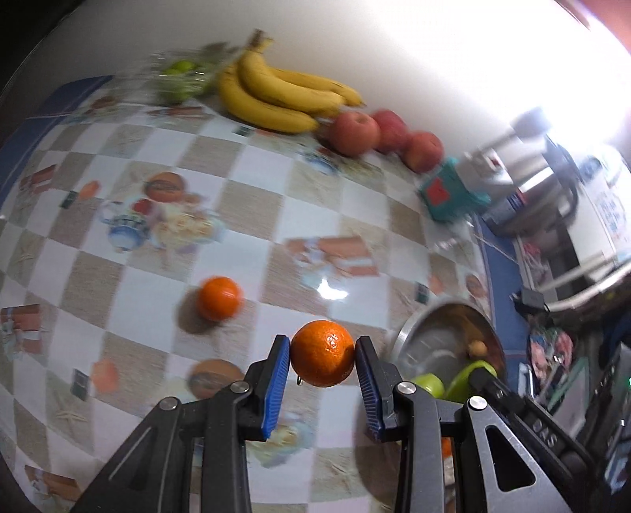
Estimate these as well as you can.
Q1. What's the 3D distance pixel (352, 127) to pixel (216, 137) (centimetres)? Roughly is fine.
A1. About 18 centimetres.

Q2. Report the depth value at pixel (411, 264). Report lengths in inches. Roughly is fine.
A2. About 11 inches.

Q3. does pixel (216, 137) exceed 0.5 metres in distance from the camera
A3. No.

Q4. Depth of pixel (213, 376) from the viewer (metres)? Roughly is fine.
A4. About 0.17 metres.

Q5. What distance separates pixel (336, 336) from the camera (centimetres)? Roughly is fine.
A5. About 12 centimetres.

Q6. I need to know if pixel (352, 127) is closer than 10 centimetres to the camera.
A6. No.

